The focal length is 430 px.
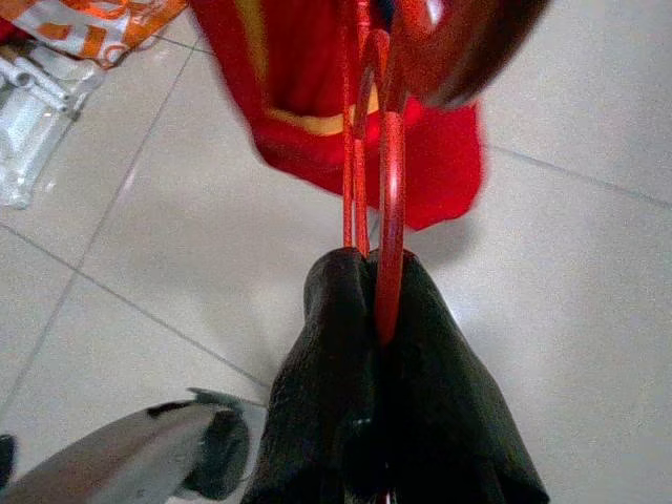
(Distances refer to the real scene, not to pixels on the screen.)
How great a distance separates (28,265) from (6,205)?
6.44 inches

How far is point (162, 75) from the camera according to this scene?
935 mm

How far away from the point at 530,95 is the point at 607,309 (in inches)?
14.42

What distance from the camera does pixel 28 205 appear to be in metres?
0.985

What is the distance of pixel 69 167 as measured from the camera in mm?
969

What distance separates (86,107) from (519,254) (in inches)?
38.86

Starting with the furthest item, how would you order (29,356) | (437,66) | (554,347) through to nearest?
(29,356) > (554,347) > (437,66)

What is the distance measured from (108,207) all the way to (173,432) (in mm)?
681

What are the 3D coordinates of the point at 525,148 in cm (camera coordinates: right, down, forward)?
(31.4, -16.5, 69.7)

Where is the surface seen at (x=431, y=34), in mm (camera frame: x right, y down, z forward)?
(14, -32, 64)

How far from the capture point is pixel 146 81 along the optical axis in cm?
94.5

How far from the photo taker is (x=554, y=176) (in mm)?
679

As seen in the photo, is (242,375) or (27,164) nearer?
(242,375)

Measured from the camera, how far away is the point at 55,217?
956mm

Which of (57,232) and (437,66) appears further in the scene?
(57,232)

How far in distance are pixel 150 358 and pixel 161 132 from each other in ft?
1.543

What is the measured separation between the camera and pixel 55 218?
3.133ft

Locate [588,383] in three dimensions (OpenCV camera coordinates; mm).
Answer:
(372, 199, 620)

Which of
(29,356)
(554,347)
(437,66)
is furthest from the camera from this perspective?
(29,356)

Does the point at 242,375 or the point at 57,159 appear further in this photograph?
the point at 57,159

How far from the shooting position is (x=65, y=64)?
0.966 meters

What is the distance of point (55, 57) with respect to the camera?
3.195 ft

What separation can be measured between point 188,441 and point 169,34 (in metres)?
0.889
